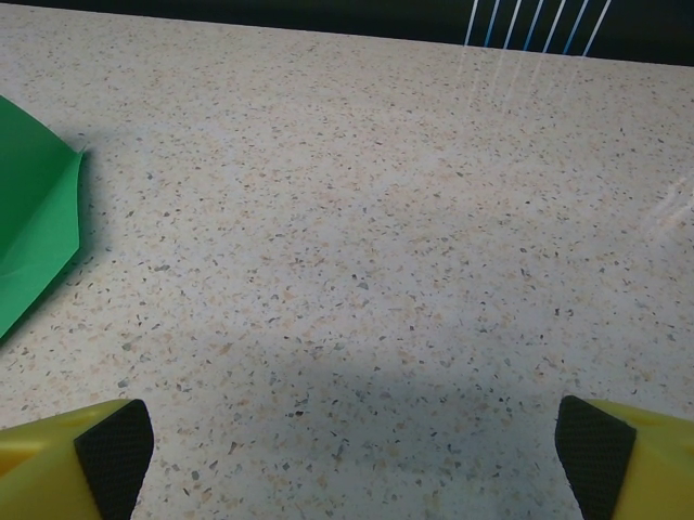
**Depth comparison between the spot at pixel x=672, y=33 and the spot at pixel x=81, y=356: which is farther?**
spot at pixel x=672, y=33

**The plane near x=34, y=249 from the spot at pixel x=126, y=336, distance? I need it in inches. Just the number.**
2.9

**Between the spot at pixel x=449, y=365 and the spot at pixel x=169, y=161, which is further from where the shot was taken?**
spot at pixel x=169, y=161

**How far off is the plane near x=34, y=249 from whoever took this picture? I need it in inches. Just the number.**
8.3

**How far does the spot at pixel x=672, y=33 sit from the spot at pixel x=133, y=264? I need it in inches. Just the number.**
18.5

